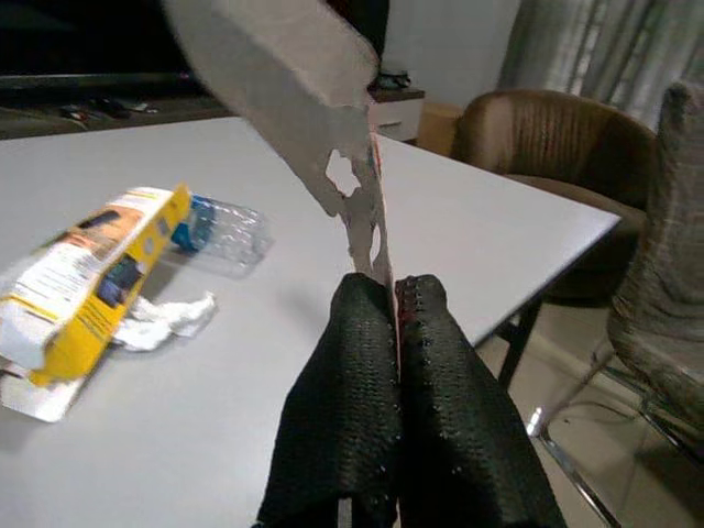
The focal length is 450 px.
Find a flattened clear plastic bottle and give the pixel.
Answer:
(224, 224)

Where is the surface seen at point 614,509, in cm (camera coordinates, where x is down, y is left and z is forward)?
(55.7, -58.0, 100.7)

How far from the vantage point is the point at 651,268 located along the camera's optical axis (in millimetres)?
867

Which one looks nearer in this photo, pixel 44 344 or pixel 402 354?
pixel 402 354

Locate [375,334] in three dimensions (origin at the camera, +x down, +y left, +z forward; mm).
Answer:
(12, -3, 73)

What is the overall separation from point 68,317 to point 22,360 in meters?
0.031

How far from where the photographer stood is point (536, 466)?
0.198 feet

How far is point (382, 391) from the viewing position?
6.2 cm

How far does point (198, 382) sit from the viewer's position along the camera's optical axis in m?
0.293

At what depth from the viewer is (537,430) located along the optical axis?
3.846 ft

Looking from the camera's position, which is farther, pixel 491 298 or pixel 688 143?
pixel 688 143

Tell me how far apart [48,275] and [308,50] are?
10.00 inches

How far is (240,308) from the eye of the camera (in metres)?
0.364

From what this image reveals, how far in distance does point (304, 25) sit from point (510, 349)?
0.746 m

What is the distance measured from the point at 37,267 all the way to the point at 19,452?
0.352 feet

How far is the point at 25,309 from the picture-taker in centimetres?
25.4

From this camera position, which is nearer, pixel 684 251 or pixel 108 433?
pixel 108 433

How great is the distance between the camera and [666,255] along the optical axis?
86.1 centimetres
